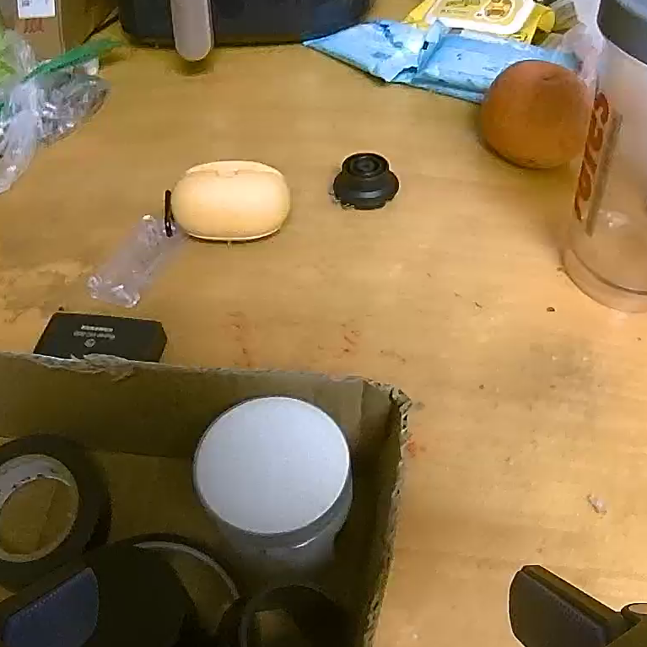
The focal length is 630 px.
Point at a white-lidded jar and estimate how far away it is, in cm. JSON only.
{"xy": [272, 477], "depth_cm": 21.0}
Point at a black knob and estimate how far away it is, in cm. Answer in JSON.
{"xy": [363, 180], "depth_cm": 36.7}
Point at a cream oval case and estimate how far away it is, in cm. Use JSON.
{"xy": [231, 200], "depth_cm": 34.0}
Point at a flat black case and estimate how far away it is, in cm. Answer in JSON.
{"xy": [101, 335], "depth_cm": 31.8}
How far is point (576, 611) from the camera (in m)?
0.107
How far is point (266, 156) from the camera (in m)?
0.420
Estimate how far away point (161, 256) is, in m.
0.365
